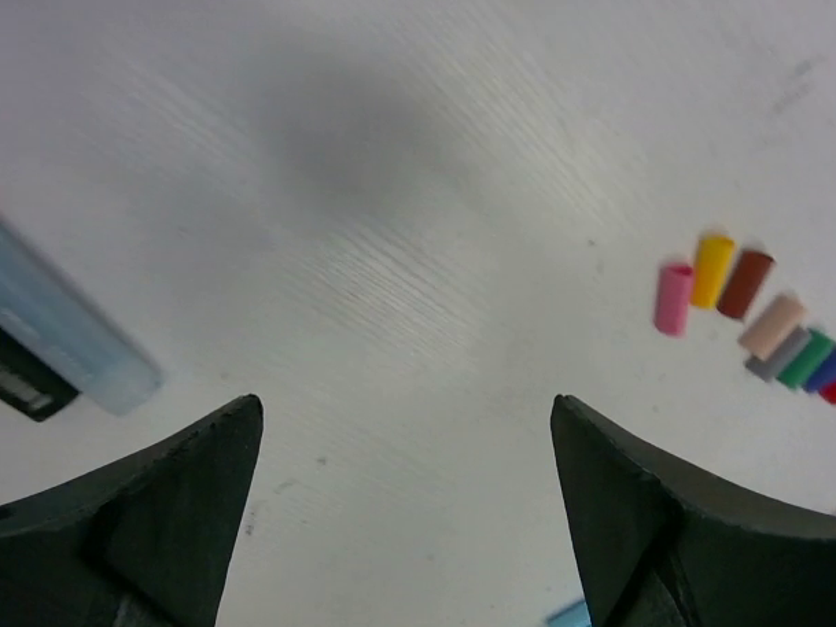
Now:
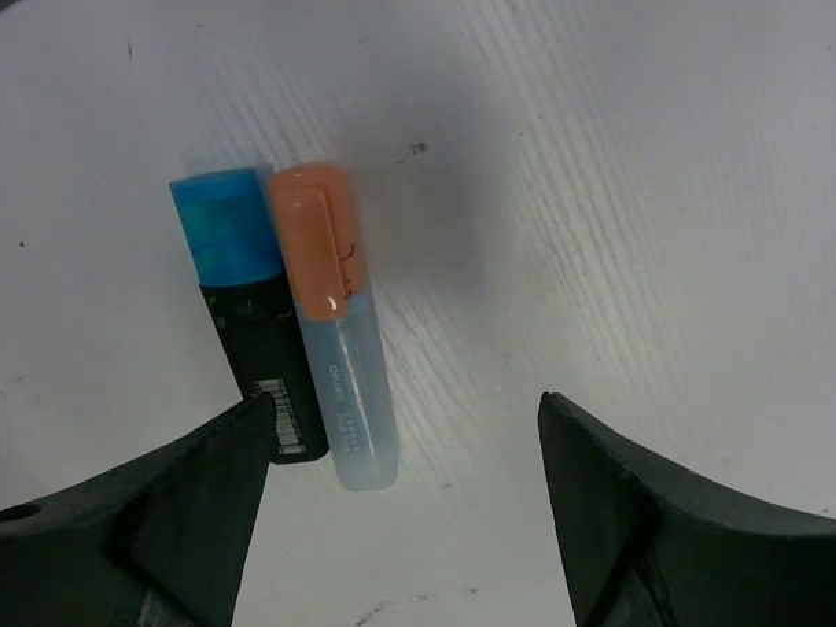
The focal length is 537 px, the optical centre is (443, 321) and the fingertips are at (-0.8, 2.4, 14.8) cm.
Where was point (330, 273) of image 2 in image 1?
out of view
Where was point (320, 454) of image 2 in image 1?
[72, 396]
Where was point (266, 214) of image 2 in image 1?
out of view
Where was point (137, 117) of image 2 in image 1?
out of view
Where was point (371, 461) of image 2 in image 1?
[119, 382]
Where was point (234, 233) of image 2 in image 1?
out of view
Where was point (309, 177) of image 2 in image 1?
out of view
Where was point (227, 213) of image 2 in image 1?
out of view
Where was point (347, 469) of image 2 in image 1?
[103, 399]
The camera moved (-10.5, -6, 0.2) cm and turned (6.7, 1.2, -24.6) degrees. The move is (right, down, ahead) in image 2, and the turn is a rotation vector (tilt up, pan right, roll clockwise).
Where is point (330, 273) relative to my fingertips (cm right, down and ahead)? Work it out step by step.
In image 1: out of view, so can't triangulate
Depth ≈ 16.1 cm
Right of the camera = (x − centre x) × depth ÷ focal length = (330 − 443) × 16.1 ÷ 537 = -3.4 cm
Down from the camera = (y − centre y) × depth ÷ focal length = (273 − 321) × 16.1 ÷ 537 = -1.4 cm
From the fingertips = (right, down, depth) − fingertips = (-3.4, -1.4, 16.1) − (-0.8, 2.4, 14.8) = (-2.6, -3.8, 1.3) cm
Between the fingers? no
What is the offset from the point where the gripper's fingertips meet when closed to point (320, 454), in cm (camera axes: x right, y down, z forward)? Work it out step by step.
In image 1: (72, 396)
Lens distortion: small
Without the rotation = (72, 396) rotated by (-6.7, -1.2, 24.6) degrees = (42, 292)
Disparity in x = 42 − 320 = -278 px
Pixels from centre = 42 − 443 = -401 px
Depth = (focal length × move right − pixels from centre × move ahead) ÷ disparity = (537 × (-10.5) − (-401) × 0.2) ÷ (-278) = (-5638.5 − (-80.2)) ÷ (-278) = -5558.3 ÷ (-278) = 20.0 cm
Right of the camera = (x − centre x) × depth ÷ focal length = (320 − 443) × 20.0 ÷ 537 = -4.6 cm
Down from the camera = (y − centre y) × depth ÷ focal length = (454 − 321) × 20.0 ÷ 537 = 5.0 cm
From the fingertips = (right, down, depth) − fingertips = (-4.6, 5.0, 20.0) − (-0.8, 2.4, 14.8) = (-3.8, 2.6, 5.2) cm
Between the fingers? no
